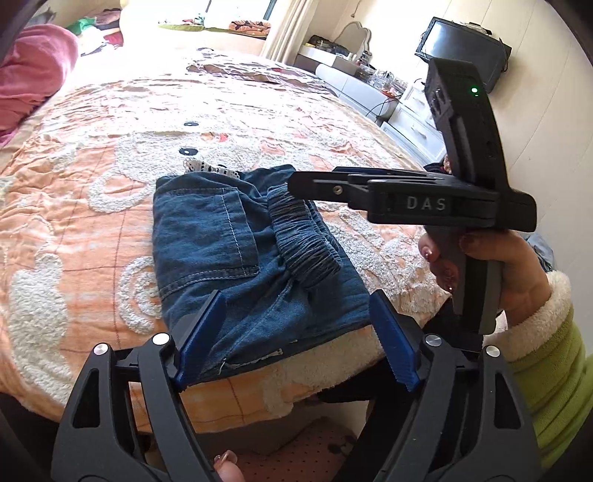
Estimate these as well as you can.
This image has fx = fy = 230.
**How far is pixel (347, 239) from where the picture was taken?**
Approximately 293 millimeters

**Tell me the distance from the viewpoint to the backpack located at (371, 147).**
No backpack visible

**Where in the image can you see the blue denim pants?**
(237, 252)

**How far is pixel (365, 180) from me, looking through this camera?**
Approximately 109 millimeters

